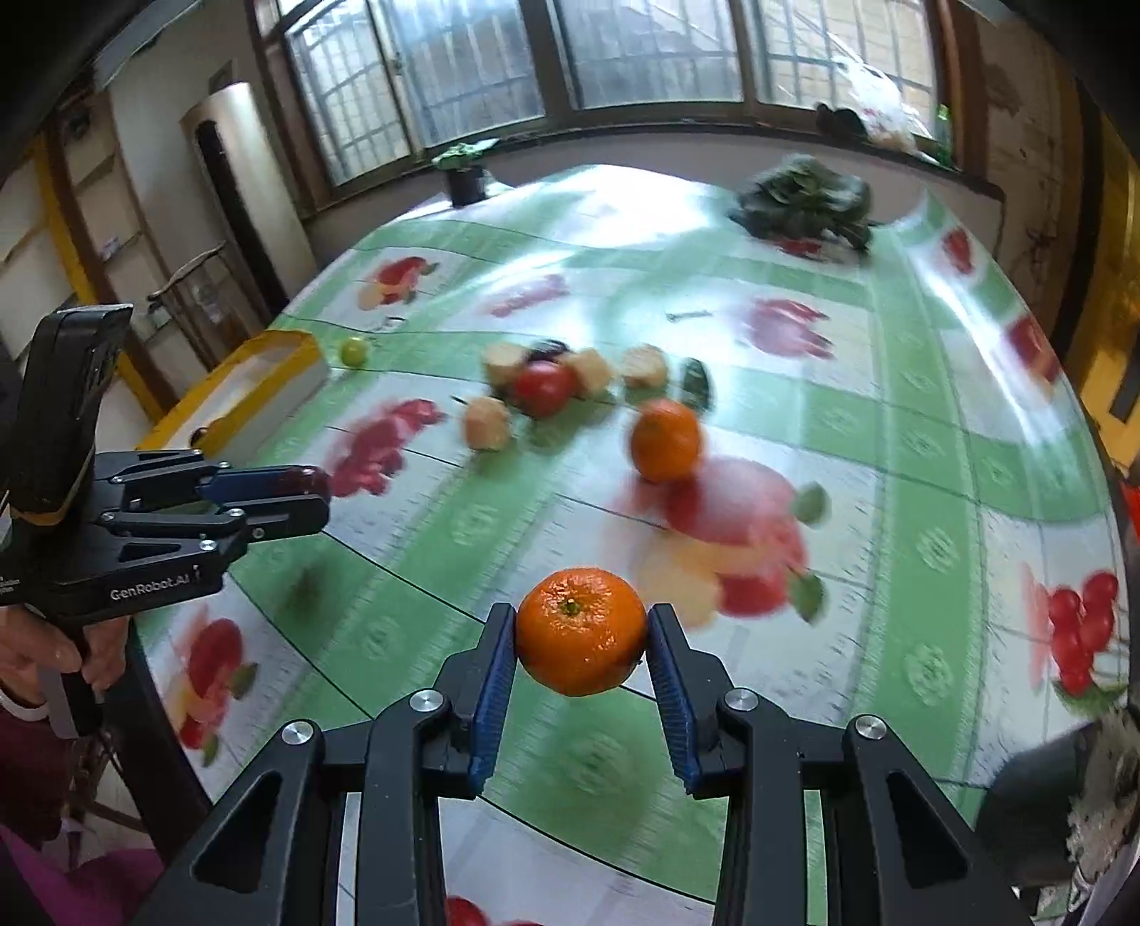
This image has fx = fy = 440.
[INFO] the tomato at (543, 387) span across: 3.3 centimetres
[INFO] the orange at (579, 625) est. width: 3.4 centimetres
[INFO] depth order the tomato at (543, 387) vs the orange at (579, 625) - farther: The tomato
